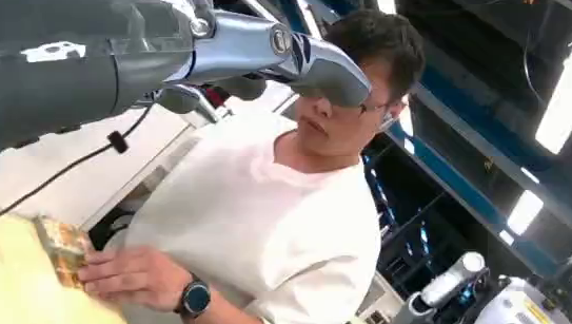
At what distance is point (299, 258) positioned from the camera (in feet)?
2.139

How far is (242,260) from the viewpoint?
0.649 metres

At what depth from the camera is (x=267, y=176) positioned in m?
0.687

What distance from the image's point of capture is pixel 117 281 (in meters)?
0.537

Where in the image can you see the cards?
(62, 248)

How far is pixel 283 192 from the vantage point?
2.222 feet

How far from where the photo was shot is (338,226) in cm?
67.3

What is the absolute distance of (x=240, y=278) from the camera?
0.649m
